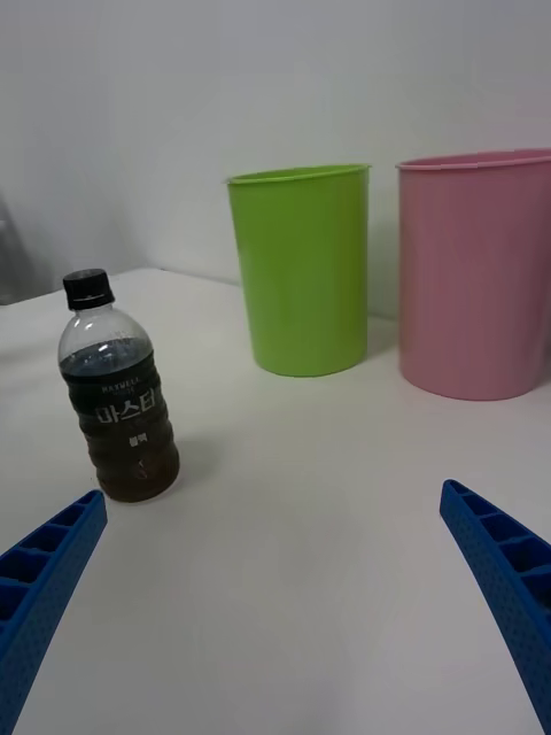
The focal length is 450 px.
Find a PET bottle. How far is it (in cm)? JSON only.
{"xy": [117, 391], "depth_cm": 32.1}
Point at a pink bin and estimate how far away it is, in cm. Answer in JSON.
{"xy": [479, 273], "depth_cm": 39.2}
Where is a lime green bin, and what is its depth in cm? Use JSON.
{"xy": [304, 268], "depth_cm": 47.1}
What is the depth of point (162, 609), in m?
0.278
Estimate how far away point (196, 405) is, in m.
0.502
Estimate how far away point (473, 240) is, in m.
0.380
